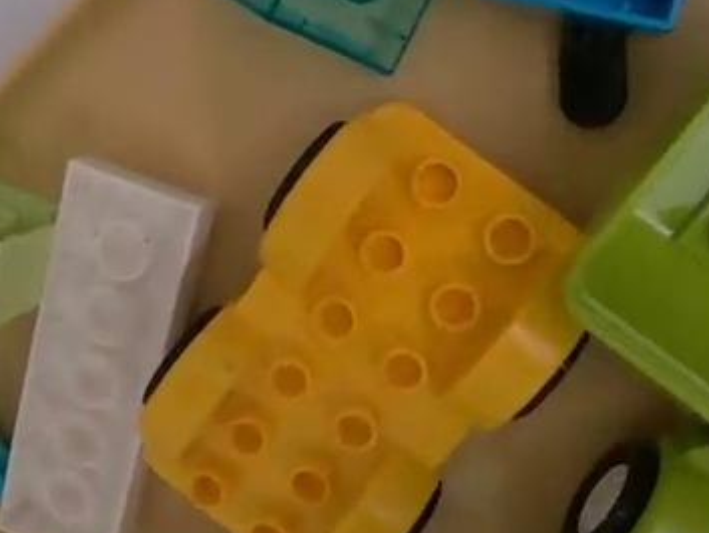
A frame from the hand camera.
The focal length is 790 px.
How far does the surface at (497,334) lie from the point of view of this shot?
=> 141 mm.
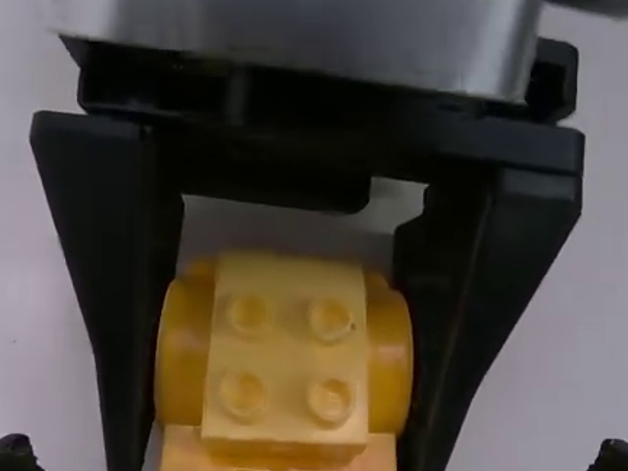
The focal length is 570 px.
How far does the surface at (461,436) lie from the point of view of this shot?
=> 149 mm.
